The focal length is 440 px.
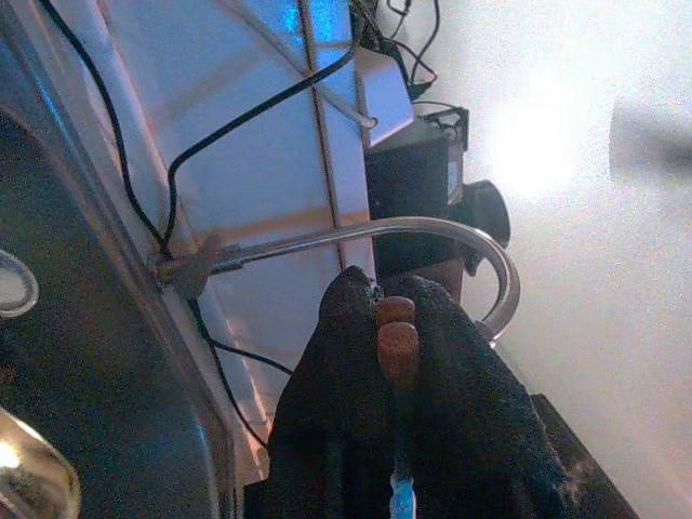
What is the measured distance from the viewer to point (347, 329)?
0.072m

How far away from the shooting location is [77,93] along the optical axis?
1.053 ft

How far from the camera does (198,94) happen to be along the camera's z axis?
388mm

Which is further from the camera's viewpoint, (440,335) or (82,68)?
(82,68)

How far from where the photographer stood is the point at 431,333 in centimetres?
7.1

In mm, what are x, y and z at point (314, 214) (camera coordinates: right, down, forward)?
(-39, -51, 481)

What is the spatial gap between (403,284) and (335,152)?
37.6 centimetres

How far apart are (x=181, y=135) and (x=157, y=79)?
1.98 inches

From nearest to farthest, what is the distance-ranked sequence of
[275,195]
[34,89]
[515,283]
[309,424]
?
[309,424]
[34,89]
[515,283]
[275,195]

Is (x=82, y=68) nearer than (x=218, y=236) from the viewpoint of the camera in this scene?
Yes

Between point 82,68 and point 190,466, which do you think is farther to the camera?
point 190,466

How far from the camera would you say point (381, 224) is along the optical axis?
0.425 m

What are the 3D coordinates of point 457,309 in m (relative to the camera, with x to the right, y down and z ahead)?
(0.019, 0.008, 0.076)

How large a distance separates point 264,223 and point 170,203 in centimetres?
9.7

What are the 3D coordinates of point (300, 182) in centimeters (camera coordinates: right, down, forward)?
(-5.2, -8.2, 45.5)

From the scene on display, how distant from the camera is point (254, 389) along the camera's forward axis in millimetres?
652

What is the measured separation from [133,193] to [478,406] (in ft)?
1.286

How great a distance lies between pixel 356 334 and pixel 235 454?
543 mm

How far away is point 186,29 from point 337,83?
133mm

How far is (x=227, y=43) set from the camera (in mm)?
367

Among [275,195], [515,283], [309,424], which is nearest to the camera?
[309,424]

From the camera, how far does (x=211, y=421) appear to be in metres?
0.497

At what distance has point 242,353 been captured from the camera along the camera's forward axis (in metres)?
0.599
